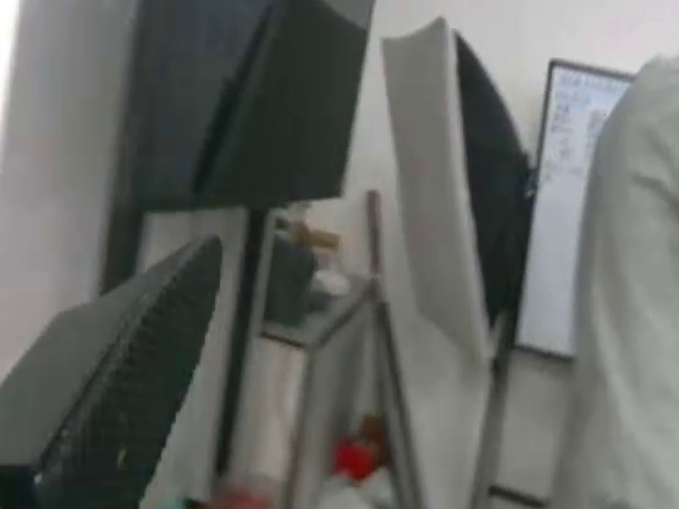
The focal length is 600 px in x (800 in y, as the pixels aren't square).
Q: The surface at (199, 132) closer than 50 in to the lens?
a) Yes
b) No
A: a)
Q: The surface at (72, 94) closer than 70 in to the lens?
a) No
b) Yes
A: b)
Q: The surface at (244, 494) closer than 20 in to the lens?
a) Yes
b) No
A: b)
Q: The surface at (15, 60) closer than 43 in to the lens?
a) Yes
b) No
A: a)
Q: The surface at (623, 232) closer than 20 in to the lens?
a) No
b) Yes
A: a)
Q: The surface at (563, 243) closer than 40 in to the lens?
a) Yes
b) No
A: b)
Q: What's the distance from my viewpoint to the surface at (205, 481)?
a) 55.2 in
b) 81.0 in
A: a)
